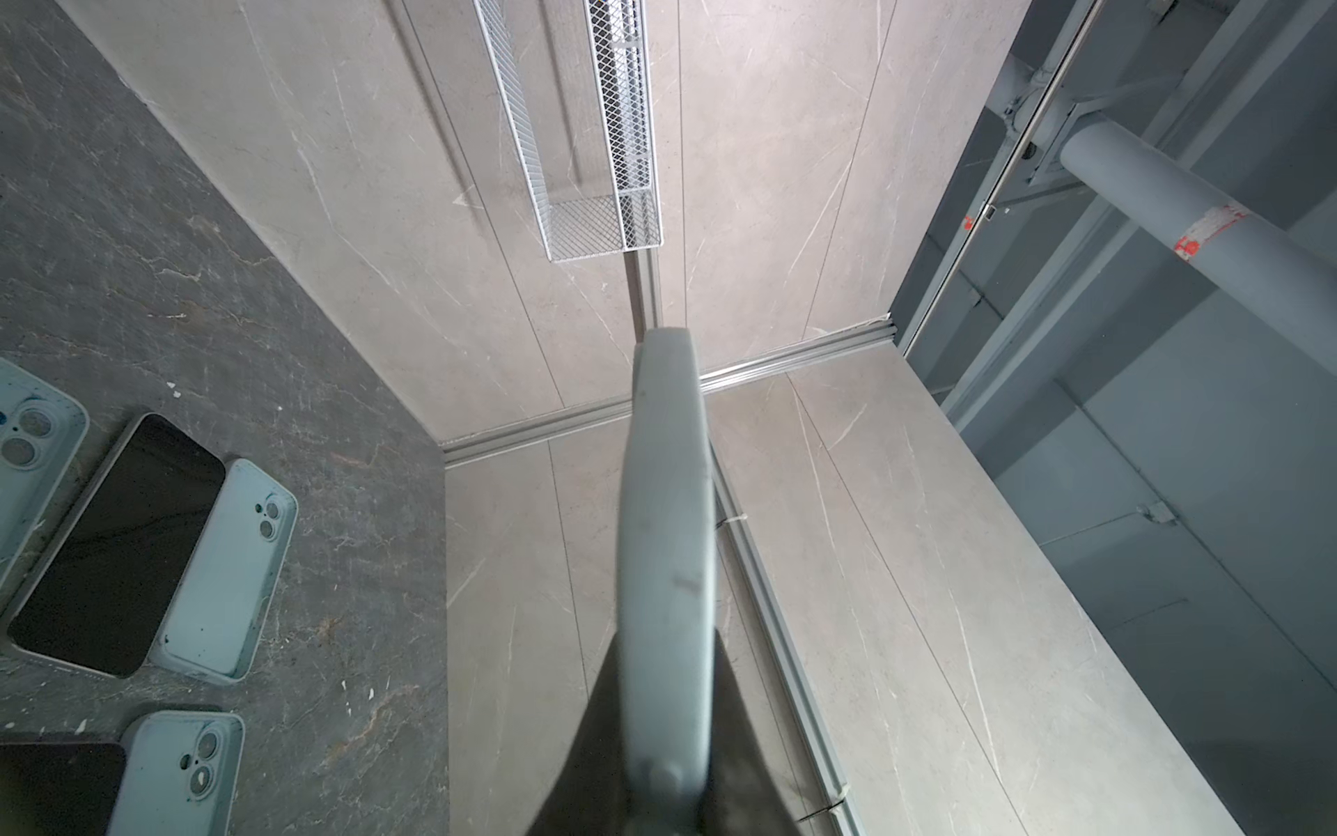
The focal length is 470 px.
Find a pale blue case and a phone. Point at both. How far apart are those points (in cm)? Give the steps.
Pale blue case: at (211, 628), depth ≈ 33.1 cm
Phone: at (127, 515), depth ≈ 29.0 cm
Offset across the image ≈ 8.6 cm
Depth offset = 33.1 − 29.0 = 4.1 cm
Total distance = √(offset across the image² + depth offset²) = √(8.6² + 4.1²) = 9.5 cm
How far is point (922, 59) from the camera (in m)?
0.58
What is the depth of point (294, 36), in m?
0.41
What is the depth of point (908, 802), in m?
0.60
